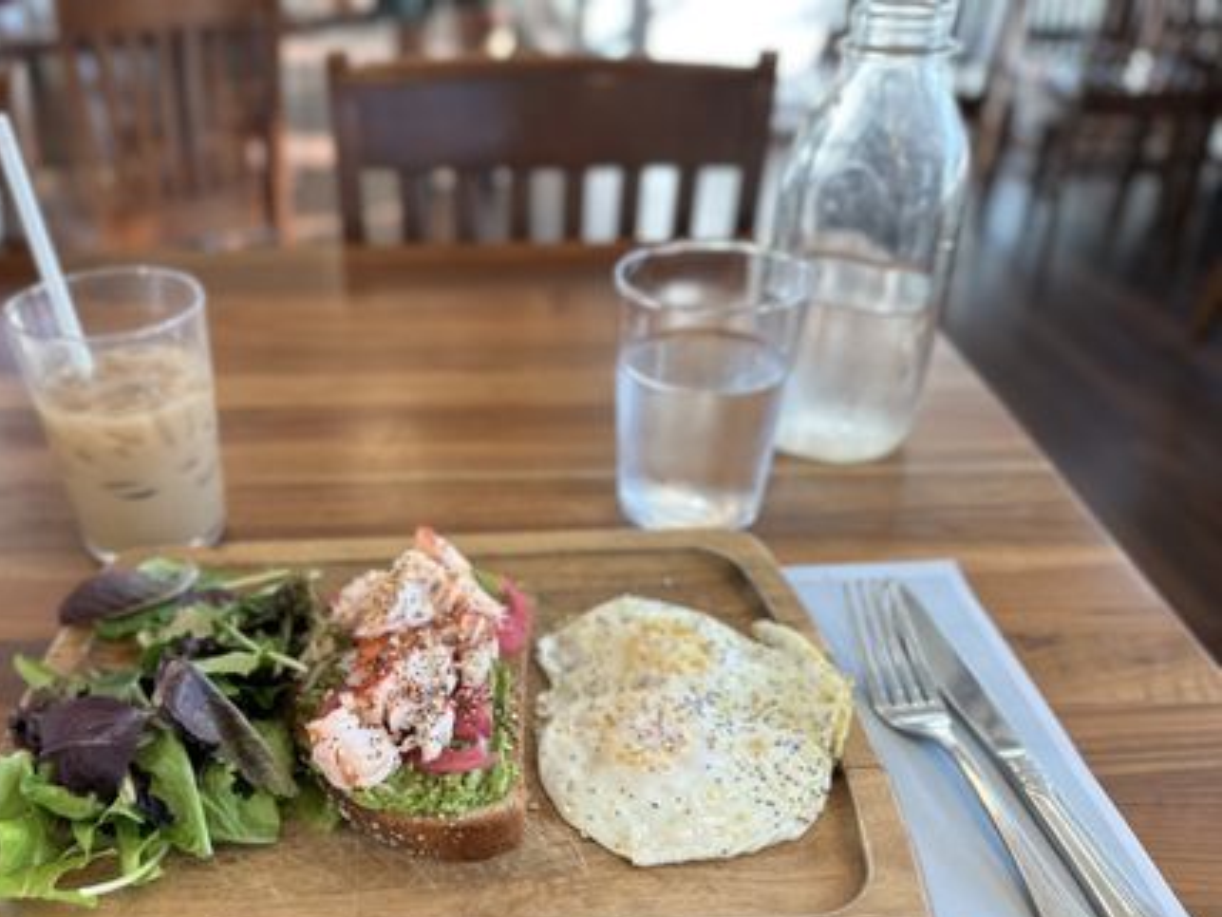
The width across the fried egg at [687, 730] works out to 9.9 cm.
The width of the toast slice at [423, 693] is 7.3 cm.
